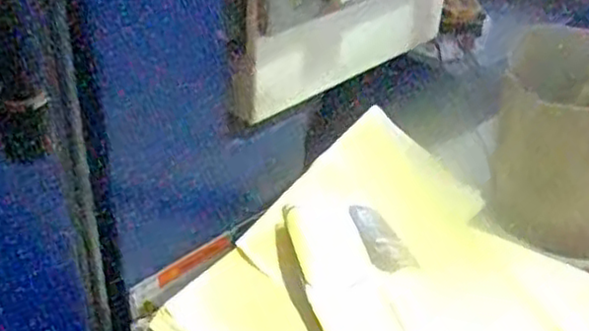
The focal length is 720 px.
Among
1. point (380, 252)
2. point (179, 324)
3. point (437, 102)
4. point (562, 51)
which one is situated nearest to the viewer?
point (179, 324)

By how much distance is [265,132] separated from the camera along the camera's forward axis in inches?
30.93

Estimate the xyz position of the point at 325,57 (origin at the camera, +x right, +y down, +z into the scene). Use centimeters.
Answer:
(3.3, -11.5, 76.7)

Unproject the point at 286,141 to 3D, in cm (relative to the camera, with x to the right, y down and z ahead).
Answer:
(-0.9, -2.8, 83.2)

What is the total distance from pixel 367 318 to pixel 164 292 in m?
0.21

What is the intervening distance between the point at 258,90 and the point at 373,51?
0.20m

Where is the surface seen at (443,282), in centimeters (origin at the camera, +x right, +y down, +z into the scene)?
(16.0, 12.5, 76.4)

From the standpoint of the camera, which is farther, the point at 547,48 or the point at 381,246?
the point at 547,48

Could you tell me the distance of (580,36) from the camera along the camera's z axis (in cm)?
87.9

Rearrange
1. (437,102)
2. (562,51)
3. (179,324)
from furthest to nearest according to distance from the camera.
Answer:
(437,102) > (562,51) > (179,324)

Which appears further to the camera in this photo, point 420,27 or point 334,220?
point 420,27

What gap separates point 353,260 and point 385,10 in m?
0.29

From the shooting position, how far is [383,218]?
32.50 inches

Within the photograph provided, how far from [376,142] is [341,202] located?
4.63 inches

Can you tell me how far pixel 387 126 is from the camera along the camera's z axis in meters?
0.93

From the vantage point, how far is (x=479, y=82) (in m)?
1.34

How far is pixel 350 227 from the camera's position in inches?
31.70

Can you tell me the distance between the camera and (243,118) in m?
0.75

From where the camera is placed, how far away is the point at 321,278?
0.74m

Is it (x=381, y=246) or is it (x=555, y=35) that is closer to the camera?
(x=381, y=246)

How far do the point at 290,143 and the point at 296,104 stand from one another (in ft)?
0.23

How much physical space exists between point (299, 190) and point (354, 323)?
19.8 cm

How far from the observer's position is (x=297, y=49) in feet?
2.38
